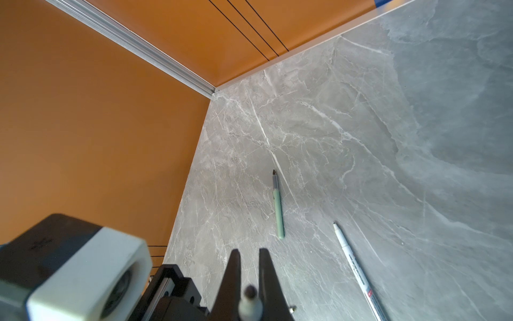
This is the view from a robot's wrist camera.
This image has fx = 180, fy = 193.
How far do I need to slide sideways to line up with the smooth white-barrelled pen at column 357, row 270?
Right by 5.1 in

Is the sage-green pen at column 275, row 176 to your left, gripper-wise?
No

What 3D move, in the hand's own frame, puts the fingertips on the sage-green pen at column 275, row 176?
Right by 1.8 in, then down by 4.2 in, then forward by 9.5 in

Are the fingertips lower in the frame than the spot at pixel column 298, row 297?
No

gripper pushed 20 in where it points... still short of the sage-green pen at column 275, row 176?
No

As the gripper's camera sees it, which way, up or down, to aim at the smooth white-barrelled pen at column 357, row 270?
Down

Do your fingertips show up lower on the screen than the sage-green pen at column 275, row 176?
Yes

